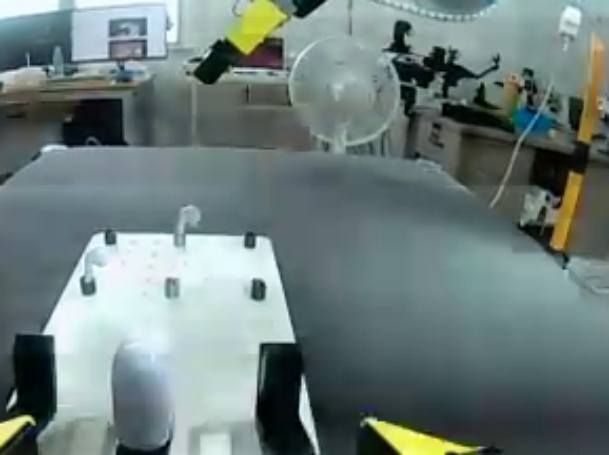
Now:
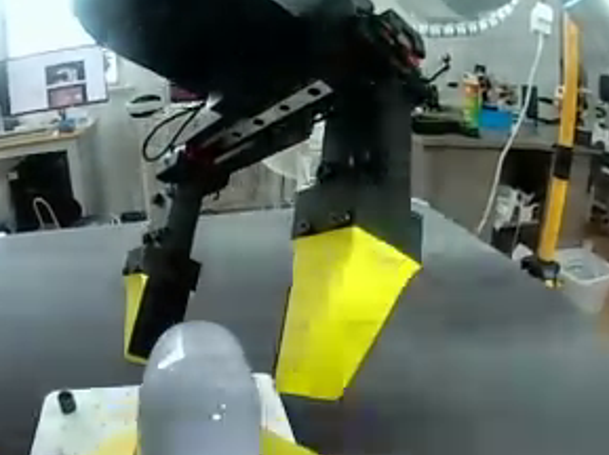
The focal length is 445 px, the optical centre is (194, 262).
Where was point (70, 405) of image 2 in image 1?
[112, 240]
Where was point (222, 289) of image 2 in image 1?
[244, 193]
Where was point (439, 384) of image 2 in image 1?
[405, 270]
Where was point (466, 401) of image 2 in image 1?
[425, 283]
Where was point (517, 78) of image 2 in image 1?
[565, 89]
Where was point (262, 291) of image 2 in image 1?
[276, 198]
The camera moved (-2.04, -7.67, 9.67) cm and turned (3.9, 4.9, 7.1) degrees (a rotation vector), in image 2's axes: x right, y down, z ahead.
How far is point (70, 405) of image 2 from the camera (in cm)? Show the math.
Match in image 1: (112, 240)
Lens distortion: too large to triangulate
Depth by eye ≈ 27.3 cm
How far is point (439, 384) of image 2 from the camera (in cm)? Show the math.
Match in image 1: (405, 270)
Lens distortion: too large to triangulate
Depth by eye ≈ 27.4 cm
